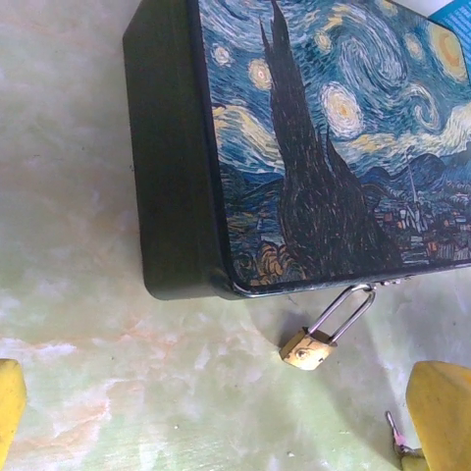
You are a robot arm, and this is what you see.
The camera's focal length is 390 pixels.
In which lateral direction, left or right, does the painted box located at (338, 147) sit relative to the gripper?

Hmm, right.

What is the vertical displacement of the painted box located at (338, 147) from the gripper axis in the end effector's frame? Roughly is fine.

16 mm up in the tool frame.

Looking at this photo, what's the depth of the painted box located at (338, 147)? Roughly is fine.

Estimated at 195 mm.

